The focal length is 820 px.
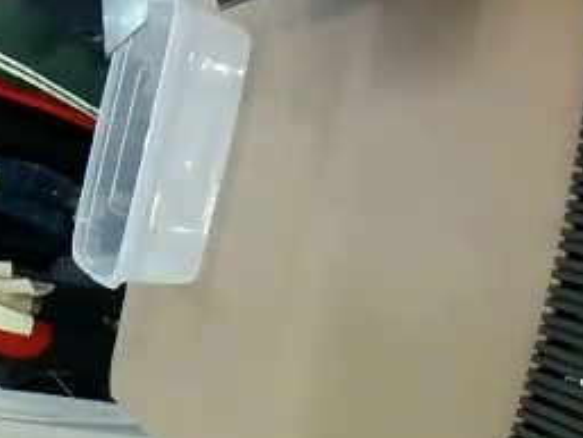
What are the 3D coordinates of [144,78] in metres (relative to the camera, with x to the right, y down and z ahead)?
(-0.174, -0.170, 0.962)

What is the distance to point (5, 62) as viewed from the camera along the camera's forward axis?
5.968ft

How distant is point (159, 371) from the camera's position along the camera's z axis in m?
0.935

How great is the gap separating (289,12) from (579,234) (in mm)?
489

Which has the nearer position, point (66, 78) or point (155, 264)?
point (155, 264)

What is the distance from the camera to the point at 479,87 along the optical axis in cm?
55.3

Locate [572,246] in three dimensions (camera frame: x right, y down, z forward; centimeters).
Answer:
(15.4, 1.3, 42.8)

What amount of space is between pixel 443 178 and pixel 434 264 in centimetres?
6.1

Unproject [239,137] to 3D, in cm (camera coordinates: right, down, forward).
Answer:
(-5.5, -8.8, 87.5)

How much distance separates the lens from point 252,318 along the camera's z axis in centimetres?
77.4

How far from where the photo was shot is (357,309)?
0.630m

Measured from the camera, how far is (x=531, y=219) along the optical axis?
1.600ft

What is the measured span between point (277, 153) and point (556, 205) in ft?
1.211

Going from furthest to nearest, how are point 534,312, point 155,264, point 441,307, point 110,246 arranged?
point 110,246, point 155,264, point 441,307, point 534,312

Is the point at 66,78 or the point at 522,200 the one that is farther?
the point at 66,78

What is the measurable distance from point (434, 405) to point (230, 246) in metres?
0.366

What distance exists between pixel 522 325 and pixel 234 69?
500 mm

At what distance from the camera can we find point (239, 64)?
2.875ft

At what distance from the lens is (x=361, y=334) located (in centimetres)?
61.5

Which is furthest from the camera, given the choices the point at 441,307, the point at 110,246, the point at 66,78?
the point at 66,78

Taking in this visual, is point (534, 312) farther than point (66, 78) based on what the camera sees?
No

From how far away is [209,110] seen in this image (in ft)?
2.823

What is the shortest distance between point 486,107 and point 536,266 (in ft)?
0.406
